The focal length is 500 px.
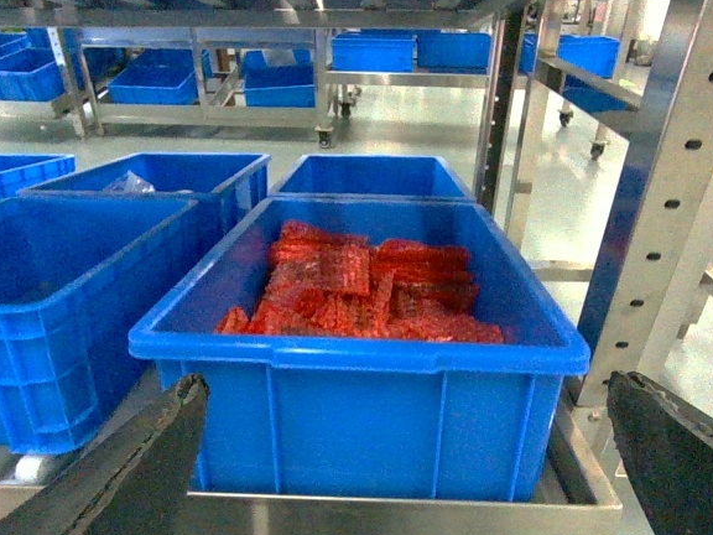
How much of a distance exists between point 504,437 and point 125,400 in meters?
0.404

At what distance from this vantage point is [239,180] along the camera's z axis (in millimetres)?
977

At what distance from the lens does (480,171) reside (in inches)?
42.15

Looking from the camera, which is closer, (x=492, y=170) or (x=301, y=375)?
(x=301, y=375)

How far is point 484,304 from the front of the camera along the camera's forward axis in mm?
647

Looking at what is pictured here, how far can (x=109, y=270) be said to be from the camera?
1.729 feet

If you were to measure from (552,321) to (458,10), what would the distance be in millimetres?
728

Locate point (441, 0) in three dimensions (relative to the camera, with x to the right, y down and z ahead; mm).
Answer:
(136, -429, 808)

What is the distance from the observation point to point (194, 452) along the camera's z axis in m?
0.095

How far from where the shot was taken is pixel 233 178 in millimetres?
953

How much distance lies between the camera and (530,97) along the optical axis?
0.981 m

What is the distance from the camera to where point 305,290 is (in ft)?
2.002

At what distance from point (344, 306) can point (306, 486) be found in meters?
0.246

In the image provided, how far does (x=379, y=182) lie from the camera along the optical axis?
126.2 cm

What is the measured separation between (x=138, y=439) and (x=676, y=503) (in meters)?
0.088

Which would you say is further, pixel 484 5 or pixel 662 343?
pixel 484 5

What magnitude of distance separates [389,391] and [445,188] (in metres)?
0.756

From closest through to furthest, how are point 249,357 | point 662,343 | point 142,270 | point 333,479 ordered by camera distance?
point 249,357 → point 333,479 → point 662,343 → point 142,270

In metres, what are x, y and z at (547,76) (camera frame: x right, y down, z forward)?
(0.332, -0.333, 0.869)

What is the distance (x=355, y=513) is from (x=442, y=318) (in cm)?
22.8

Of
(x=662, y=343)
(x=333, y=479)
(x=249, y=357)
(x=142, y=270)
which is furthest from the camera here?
(x=142, y=270)

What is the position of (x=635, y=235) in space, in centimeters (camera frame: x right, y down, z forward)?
(23.6, -2.7, 41.8)
